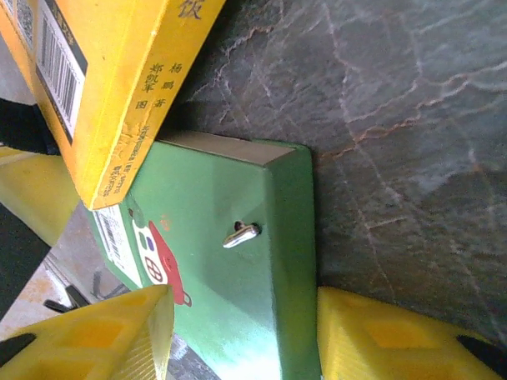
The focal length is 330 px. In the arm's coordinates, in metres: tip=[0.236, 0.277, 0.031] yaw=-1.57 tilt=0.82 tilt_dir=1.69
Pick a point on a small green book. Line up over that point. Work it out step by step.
Small green book: at (240, 256)
Spot straight below the gripper: (244, 300)
Error right in the image ≈ 0.002 m
Error up in the image ≈ 0.020 m
Image right, in the arm's axes = (cos(yaw), sin(yaw)) = (cos(-1.57), sin(-1.57)) = (0.001, -1.000)
Image up, in the arm's axes = (-sin(yaw), cos(yaw)) = (1.000, 0.001)
Move = error right · image right + error up · image up = 0.002 · (0.001, -1.000) + 0.020 · (1.000, 0.001) = (0.020, -0.002) m
New position = tip + move = (0.236, 0.277) + (0.020, -0.002) = (0.256, 0.275) m
Distance to move = √(0.020² + (-0.002)²) = 0.02010 m
Lined up before moving (within 0.02 m)? 0.02010 ≥ 0.02, so no
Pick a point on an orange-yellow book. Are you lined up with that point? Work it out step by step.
Orange-yellow book: at (99, 72)
Spot straight below the gripper: (244, 300)
Error right in the image ≈ -0.038 m
Error up in the image ≈ 0.059 m
Image right, in the arm's axes = (cos(yaw), sin(yaw)) = (cos(-1.57), sin(-1.57)) = (0.001, -1.000)
Image up, in the arm's axes = (-sin(yaw), cos(yaw)) = (1.000, 0.001)
Move = error right · image right + error up · image up = -0.038 · (0.001, -1.000) + 0.059 · (1.000, 0.001) = (0.059, 0.038) m
New position = tip + move = (0.236, 0.277) + (0.059, 0.038) = (0.295, 0.315) m
Distance to move = √(0.059² + 0.038²) = 0.070 m
Lined up (within 0.02 m)? 0.070 ≥ 0.02, so no
